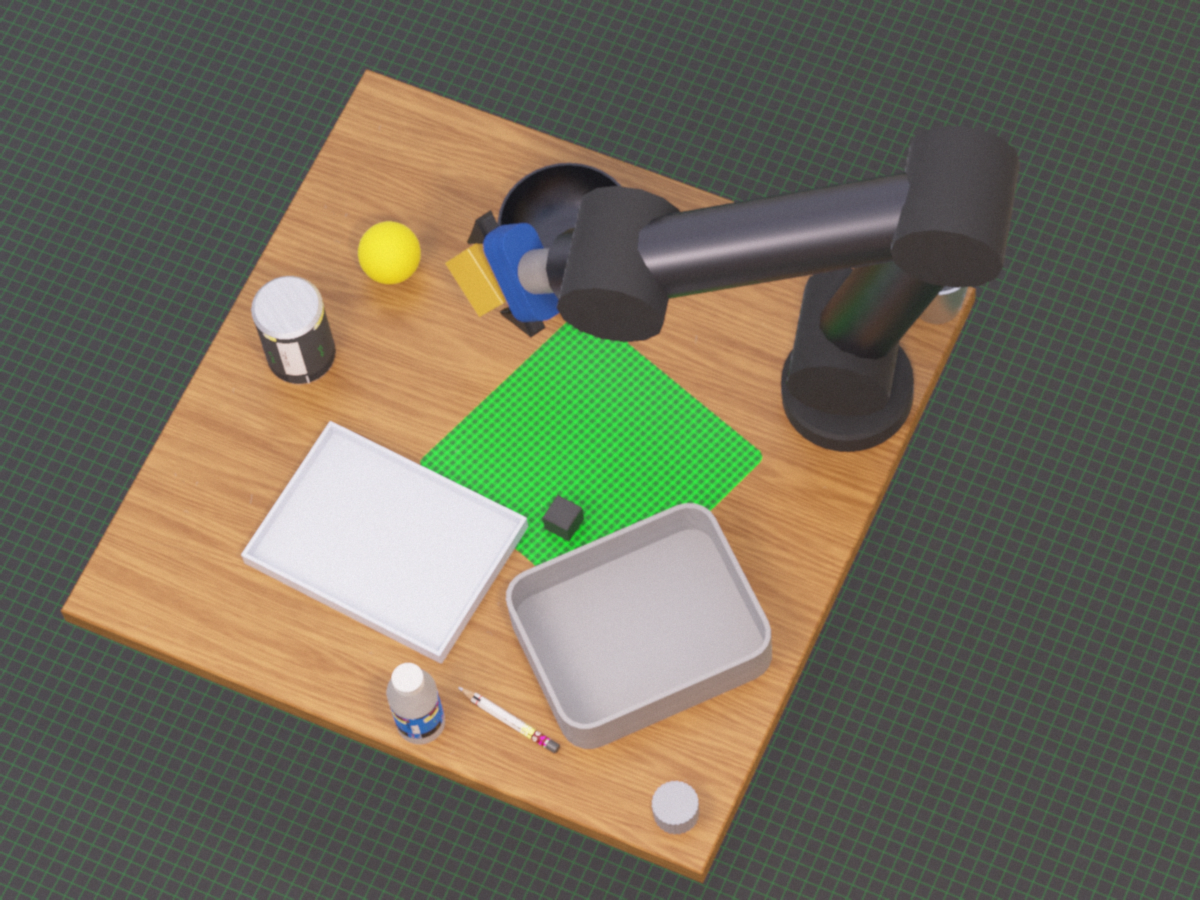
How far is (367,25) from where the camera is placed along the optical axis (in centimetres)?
506.1

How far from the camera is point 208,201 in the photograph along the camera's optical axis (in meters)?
4.949

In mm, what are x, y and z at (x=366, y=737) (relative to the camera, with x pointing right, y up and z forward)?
(-235, -289, 3580)

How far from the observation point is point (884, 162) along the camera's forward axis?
4900 mm

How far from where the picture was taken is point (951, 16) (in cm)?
499.9

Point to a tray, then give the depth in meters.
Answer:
(385, 541), 3.668 meters

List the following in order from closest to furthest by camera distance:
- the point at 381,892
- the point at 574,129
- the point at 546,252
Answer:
the point at 546,252 → the point at 381,892 → the point at 574,129

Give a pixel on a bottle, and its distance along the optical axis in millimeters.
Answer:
[415, 704], 3491 millimeters

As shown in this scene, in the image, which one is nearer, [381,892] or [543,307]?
[543,307]

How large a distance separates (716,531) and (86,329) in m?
1.540

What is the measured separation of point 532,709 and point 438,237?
561mm

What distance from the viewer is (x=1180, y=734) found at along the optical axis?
4496mm

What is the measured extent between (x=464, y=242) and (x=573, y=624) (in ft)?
1.538

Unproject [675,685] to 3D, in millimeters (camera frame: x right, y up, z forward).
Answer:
(76, -237, 3573)

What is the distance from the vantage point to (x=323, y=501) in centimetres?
369.3

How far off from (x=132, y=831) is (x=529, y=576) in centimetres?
114.3

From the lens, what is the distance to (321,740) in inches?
180.12

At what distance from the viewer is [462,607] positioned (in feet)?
11.903

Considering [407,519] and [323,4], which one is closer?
[407,519]
